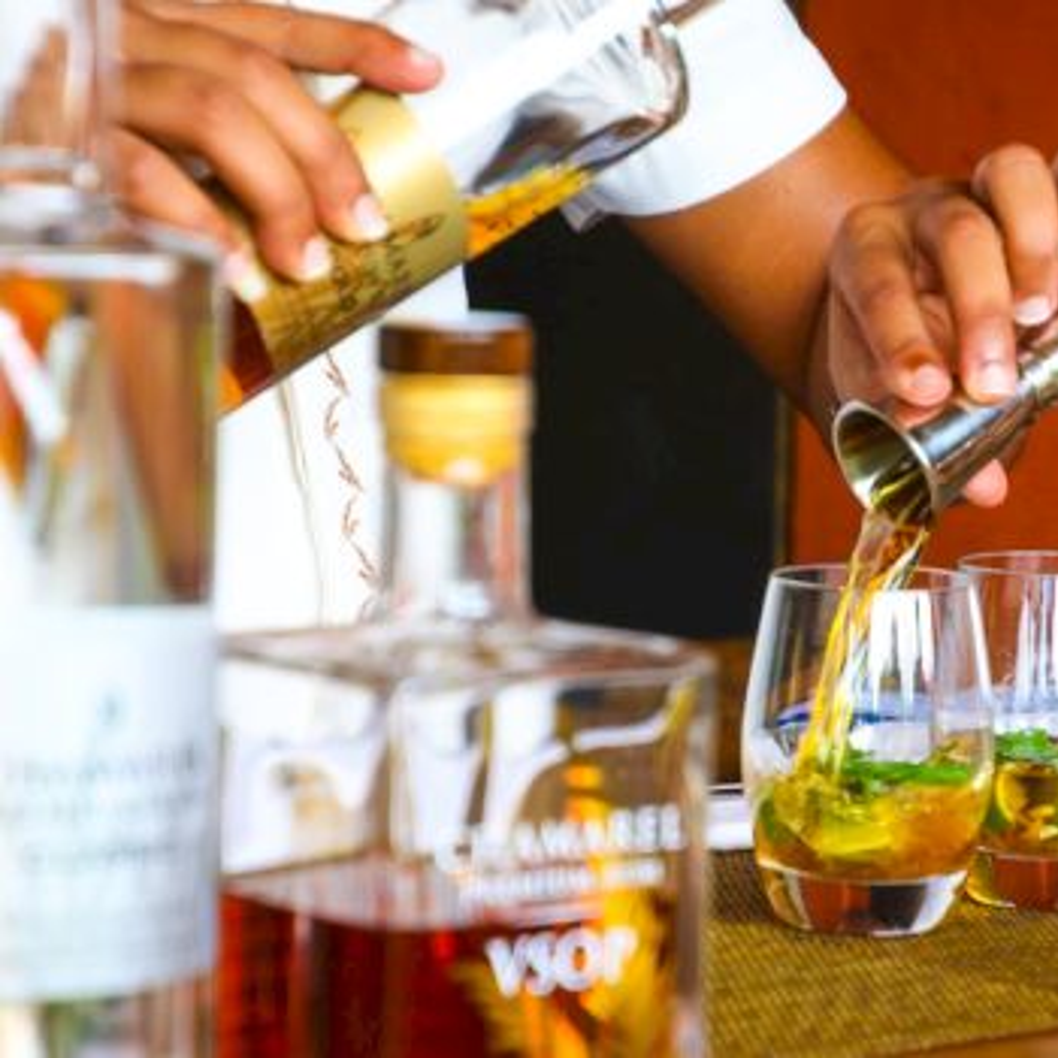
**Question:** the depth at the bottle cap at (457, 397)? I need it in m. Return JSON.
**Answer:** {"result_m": 0.829}

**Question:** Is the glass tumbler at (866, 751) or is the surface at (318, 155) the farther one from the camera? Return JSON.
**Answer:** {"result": "glass tumbler at (866, 751)"}

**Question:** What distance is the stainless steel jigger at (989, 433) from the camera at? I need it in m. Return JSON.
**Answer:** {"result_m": 1.191}

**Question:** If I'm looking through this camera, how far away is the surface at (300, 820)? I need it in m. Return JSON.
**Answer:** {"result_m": 0.856}

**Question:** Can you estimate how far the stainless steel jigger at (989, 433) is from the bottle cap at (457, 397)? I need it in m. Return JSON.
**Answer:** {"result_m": 0.384}

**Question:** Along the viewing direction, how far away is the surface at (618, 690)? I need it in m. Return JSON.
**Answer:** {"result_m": 0.859}

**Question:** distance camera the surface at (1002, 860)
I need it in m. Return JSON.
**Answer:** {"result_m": 1.169}

